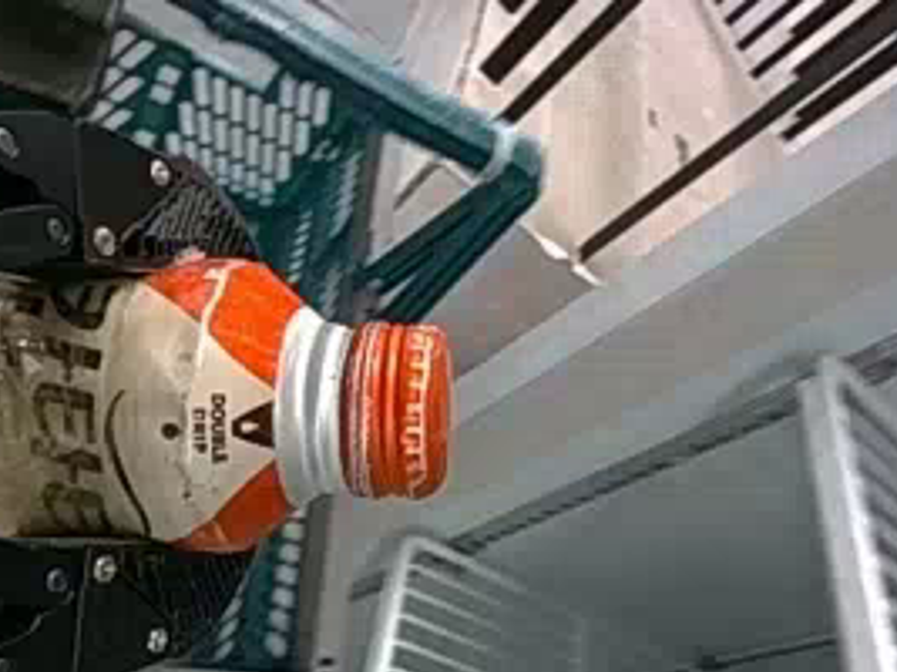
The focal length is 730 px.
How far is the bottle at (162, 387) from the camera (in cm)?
13.8
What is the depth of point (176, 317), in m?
0.132
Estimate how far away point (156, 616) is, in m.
0.138
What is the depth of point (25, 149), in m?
0.115
